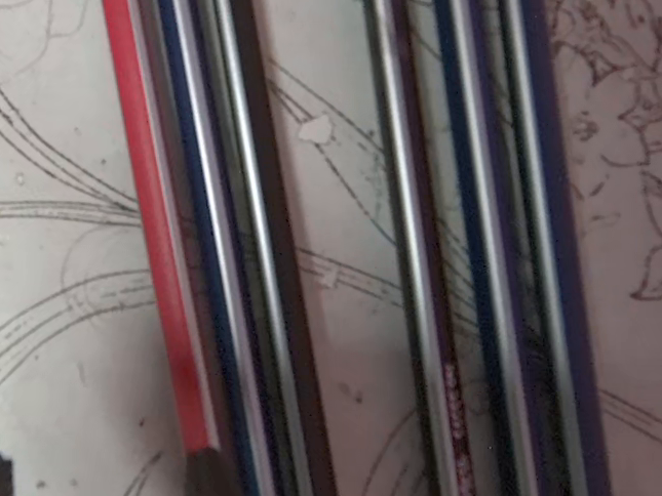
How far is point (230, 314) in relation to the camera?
0.127 meters

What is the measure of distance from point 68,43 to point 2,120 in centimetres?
1.8

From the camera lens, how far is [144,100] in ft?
0.398

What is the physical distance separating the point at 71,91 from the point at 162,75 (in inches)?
0.68

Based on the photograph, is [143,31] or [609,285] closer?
[143,31]

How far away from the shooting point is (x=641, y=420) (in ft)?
0.487

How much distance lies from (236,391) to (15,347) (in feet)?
0.132

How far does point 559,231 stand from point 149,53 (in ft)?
0.243

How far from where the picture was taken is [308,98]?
0.427 ft

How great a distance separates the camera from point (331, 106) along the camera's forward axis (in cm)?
13.1

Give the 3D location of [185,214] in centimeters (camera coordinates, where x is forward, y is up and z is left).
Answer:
(12.7, 0.5, 2.6)

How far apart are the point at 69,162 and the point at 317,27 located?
51 mm

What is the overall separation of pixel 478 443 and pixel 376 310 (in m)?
0.027

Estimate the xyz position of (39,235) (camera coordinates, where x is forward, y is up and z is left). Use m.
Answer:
(0.121, 0.001, 0.052)

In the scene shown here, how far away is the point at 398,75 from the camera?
12.7 centimetres

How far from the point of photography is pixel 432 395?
135 mm

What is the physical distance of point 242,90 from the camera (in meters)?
0.123

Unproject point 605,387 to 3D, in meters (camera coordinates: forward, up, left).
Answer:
(0.147, -0.020, -0.043)

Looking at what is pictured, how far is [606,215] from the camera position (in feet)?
0.472

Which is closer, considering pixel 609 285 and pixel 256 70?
pixel 256 70
